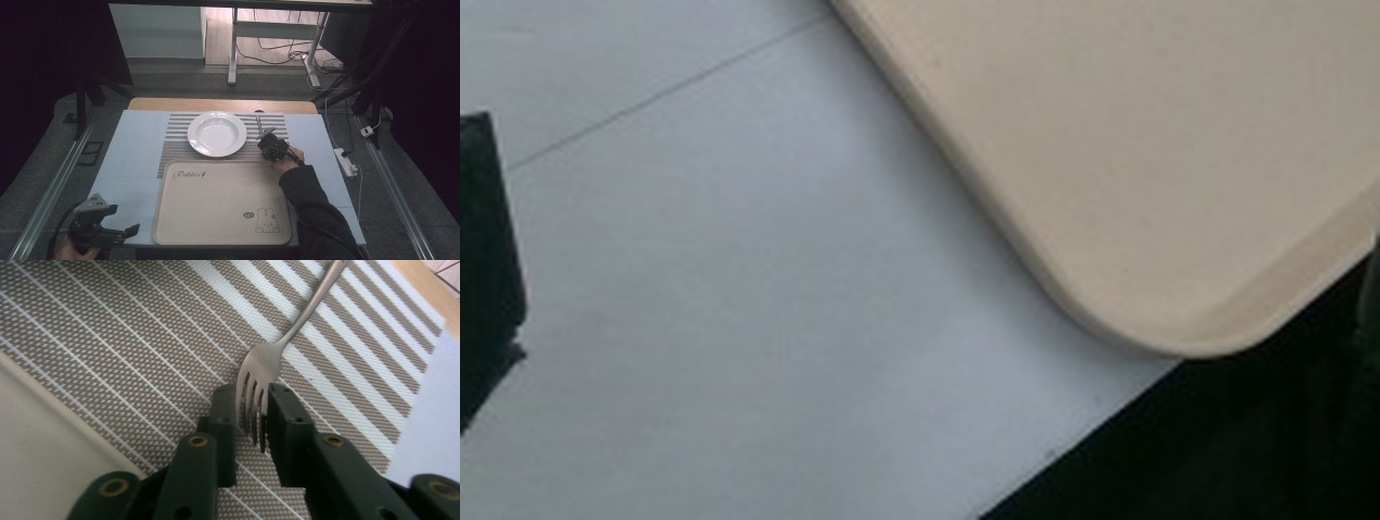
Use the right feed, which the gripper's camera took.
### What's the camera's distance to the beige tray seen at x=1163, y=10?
8.8 inches, roughly.

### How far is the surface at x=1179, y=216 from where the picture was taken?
8.0 inches from the camera.

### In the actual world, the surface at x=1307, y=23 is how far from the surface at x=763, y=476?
I get 7.0 inches.

